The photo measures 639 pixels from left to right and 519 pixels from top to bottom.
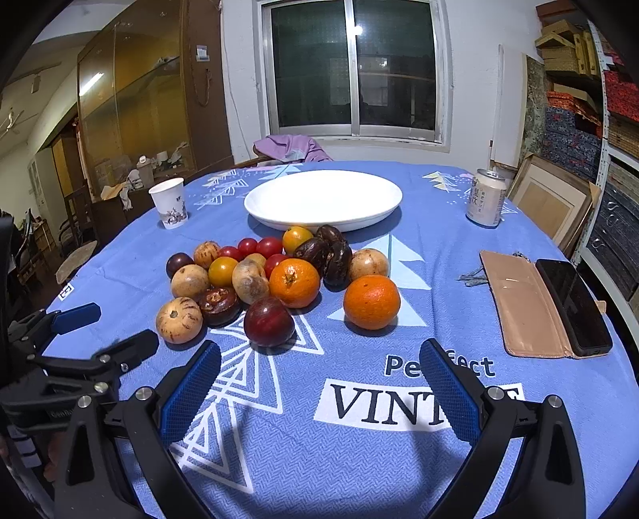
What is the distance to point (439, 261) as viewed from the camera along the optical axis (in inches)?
10.80

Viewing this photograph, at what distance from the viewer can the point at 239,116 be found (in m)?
1.270

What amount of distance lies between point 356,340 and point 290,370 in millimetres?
59

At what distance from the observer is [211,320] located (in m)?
0.206

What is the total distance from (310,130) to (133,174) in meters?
1.147

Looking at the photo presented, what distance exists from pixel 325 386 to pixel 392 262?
6.73 inches

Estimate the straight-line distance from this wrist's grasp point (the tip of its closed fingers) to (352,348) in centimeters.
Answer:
7.1

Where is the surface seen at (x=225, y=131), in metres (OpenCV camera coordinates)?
(-0.605, -0.893, 1.289)

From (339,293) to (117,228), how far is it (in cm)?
172.4

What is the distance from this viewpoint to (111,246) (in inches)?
14.17

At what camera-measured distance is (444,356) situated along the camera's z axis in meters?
0.088

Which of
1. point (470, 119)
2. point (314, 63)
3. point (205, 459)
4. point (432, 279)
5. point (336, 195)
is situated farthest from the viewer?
point (314, 63)

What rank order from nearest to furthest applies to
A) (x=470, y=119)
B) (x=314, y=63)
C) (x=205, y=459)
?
(x=205, y=459) < (x=470, y=119) < (x=314, y=63)

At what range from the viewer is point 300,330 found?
0.207m

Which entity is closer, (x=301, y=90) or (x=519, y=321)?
(x=519, y=321)

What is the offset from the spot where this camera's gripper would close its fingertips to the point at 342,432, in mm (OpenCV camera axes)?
(12, 64, 1)

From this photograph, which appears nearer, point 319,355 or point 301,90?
point 319,355

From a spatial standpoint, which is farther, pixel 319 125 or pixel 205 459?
pixel 319 125

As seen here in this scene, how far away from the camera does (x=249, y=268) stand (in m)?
0.220

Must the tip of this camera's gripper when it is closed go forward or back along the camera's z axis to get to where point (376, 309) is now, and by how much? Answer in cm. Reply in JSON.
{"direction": "forward", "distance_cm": 5.2}

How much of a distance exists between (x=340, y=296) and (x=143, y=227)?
44.3cm

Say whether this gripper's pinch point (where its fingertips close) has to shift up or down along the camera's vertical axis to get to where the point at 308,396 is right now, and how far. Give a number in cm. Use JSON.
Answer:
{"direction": "down", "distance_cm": 4.9}

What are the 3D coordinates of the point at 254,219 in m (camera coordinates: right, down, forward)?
(-0.110, -0.087, 0.391)

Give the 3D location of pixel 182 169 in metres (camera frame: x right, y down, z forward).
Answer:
(-0.793, -0.587, 1.158)

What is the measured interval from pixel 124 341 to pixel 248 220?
1.015ft

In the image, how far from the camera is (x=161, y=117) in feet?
3.571

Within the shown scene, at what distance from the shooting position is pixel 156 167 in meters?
1.340
